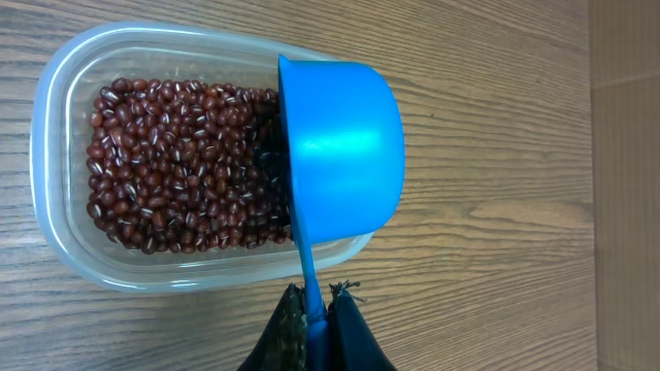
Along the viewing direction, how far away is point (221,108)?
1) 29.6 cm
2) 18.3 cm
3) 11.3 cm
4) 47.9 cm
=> 2) 18.3 cm
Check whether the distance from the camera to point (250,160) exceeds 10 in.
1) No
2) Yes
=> 1) No
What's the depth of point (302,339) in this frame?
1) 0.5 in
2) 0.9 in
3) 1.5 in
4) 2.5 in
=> 4) 2.5 in
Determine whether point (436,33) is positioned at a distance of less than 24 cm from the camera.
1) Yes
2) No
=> 2) No
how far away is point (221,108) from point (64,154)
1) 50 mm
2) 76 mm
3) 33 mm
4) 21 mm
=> 2) 76 mm
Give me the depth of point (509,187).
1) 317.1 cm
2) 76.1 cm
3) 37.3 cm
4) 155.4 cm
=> 3) 37.3 cm
